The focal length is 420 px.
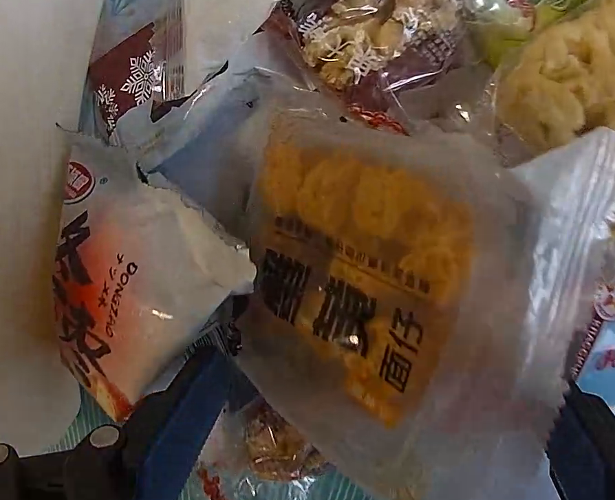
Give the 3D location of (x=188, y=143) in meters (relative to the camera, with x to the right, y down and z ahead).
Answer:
(-0.043, -0.037, 0.142)

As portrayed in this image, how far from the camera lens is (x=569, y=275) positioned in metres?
0.063

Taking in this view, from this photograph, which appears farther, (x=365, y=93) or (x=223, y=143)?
(x=223, y=143)

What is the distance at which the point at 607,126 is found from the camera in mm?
85

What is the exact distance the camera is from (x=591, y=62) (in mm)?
88

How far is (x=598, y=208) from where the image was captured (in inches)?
2.37

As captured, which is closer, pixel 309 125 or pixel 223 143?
pixel 309 125

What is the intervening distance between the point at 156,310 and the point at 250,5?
0.082m

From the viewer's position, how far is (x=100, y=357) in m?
0.113

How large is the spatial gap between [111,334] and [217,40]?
0.085 meters

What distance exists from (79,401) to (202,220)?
5.73 inches

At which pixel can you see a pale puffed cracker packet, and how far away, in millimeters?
(613, 90), 85 millimeters

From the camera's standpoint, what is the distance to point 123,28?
0.133 m

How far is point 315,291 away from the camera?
0.104 metres

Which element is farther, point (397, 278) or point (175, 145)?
point (175, 145)

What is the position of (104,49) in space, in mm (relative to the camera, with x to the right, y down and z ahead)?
(-80, -74, 135)

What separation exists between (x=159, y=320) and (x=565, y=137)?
115mm

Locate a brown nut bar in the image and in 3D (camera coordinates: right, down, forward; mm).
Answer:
[379,42], at (18, -56, 103)

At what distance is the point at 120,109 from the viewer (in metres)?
0.135
